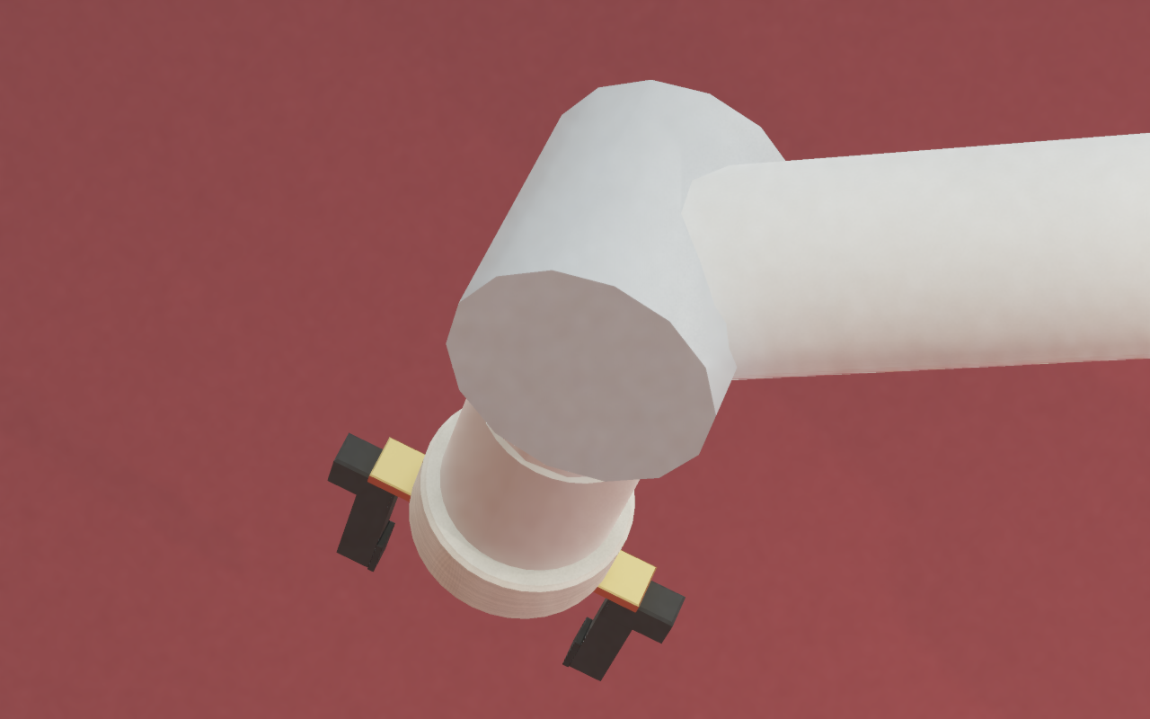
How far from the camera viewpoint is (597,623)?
0.982 m

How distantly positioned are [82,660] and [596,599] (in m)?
0.208

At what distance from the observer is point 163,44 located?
1.410 meters

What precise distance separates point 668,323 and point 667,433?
42mm

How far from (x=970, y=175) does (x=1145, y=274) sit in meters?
0.055

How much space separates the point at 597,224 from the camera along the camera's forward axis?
770 mm

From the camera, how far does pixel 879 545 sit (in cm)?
118.4

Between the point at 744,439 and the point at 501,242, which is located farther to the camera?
the point at 744,439

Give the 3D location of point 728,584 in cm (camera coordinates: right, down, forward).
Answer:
(6.3, 9.2, 116.8)

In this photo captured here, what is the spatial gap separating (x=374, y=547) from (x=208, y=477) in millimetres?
219

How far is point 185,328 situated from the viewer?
1269 millimetres

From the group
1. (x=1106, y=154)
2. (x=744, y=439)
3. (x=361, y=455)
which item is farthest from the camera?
(x=744, y=439)

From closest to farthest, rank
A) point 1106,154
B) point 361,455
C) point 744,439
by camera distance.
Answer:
point 1106,154 → point 361,455 → point 744,439

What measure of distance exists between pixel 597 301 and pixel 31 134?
0.664m

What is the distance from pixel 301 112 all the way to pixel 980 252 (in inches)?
26.65

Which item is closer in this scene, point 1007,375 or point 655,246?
point 655,246

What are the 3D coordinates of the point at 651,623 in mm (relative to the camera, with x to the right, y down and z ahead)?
(26, 89, 964)

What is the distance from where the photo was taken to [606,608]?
0.968 m

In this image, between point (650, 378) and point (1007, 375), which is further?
point (1007, 375)

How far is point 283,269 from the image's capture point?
129.7cm

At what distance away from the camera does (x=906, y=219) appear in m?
0.756

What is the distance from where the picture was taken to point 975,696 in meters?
1.129

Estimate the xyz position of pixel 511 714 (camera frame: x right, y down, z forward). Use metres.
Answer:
(-0.025, 0.140, 1.118)
